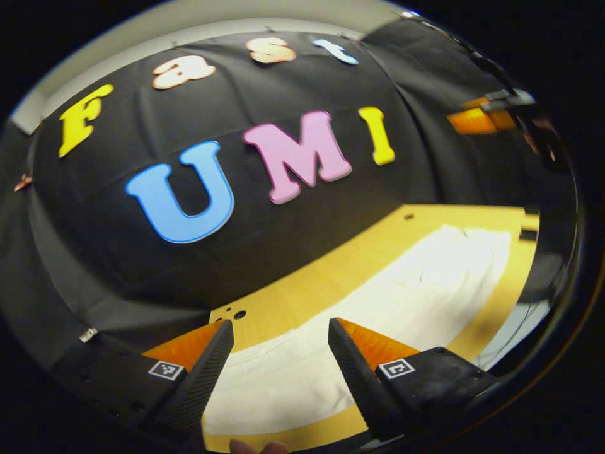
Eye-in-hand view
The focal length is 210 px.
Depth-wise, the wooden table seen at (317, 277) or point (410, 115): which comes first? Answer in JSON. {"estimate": "wooden table seen at (317, 277)"}
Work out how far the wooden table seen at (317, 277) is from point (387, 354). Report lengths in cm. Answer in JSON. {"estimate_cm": 67.6}
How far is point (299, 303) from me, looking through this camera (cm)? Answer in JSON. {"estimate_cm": 61.8}
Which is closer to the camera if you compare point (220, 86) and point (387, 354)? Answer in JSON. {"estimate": "point (387, 354)"}
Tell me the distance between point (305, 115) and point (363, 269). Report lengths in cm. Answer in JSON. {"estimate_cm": 67.1}
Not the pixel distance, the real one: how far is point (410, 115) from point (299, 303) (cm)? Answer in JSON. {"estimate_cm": 126.6}
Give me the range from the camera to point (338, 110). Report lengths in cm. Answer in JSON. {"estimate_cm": 70.8}
